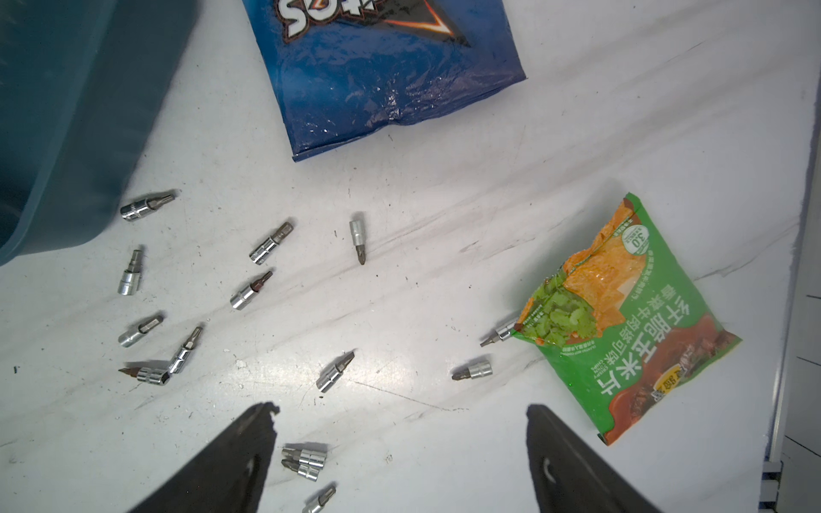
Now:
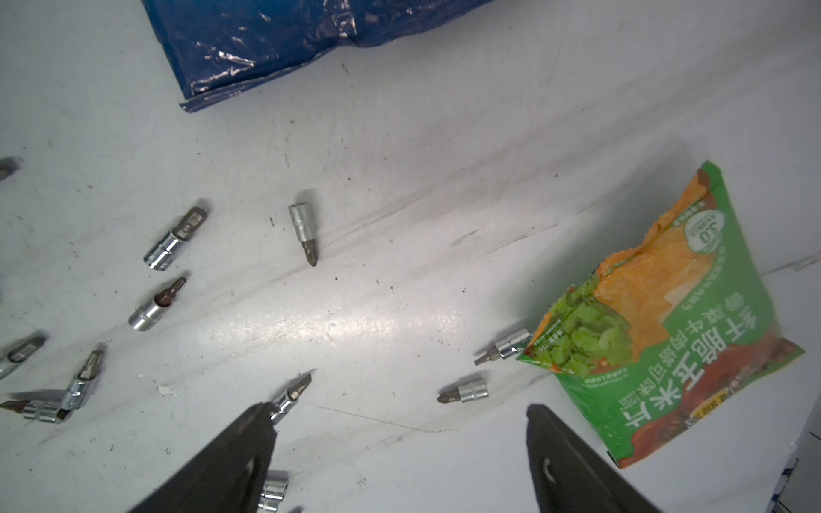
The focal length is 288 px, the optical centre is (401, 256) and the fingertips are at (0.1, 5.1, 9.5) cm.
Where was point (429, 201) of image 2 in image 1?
[443, 220]
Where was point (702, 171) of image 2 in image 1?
[626, 199]
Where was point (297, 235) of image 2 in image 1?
[353, 242]
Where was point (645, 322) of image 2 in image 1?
[605, 307]
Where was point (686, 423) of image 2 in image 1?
[652, 395]
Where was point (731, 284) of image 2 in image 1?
[663, 278]
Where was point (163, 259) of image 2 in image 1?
[262, 256]
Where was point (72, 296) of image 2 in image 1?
[190, 285]
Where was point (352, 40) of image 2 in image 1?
[396, 121]
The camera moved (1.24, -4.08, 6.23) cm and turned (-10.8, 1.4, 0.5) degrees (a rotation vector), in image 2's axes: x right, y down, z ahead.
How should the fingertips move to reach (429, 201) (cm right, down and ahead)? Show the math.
Same point in image 1: (443, 220)
Lens distortion: small
Without the rotation = (443, 220) rotated by (10.8, -1.4, -0.5) degrees = (437, 163)
Parallax in y = 163 - 201 = -38 px
Pixels from centre = 163 - 256 = -93 px
Depth = (focal length * move down - pixels from centre * move ahead) / parallax = (288 * (-4.08) - (-93) * 6.23) / (-38) = (-1175.04 - (-579.39)) / (-38) = -595.65 / (-38) = 15.7 cm
Right of the camera = (x - centre x) * depth / focal length = (429 - 401) * 15.7 / 288 = 1.5 cm
Down from the camera = (y - centre y) * depth / focal length = (201 - 256) * 15.7 / 288 = -3.0 cm
From the fingertips = (right, down, depth) - fingertips = (1.5, -3.0, 15.7) - (0.1, 5.1, 9.5) = (1.4, -8.1, 6.2) cm
Between the fingers? no
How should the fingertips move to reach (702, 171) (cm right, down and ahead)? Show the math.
Same point in image 1: (626, 199)
Lens distortion: small
Without the rotation = (626, 199) rotated by (10.8, -1.4, -0.5) degrees = (627, 139)
Parallax in x = 627 - 702 = -75 px
Pixels from centre = 627 - 401 = 226 px
Depth = (focal length * move right - pixels from centre * move ahead) / parallax = (288 * 1.24 - 226 * 6.23) / (-75) = (357.12 - 1407.98) / (-75) = -1050.86 / (-75) = 14.0 cm
Right of the camera: about 14.7 cm
Down from the camera: about -3.9 cm
From the fingertips = (right, down, depth) - fingertips = (14.7, -3.9, 14.0) - (0.1, 5.1, 9.5) = (14.6, -9.0, 4.5) cm
Between the fingers? no
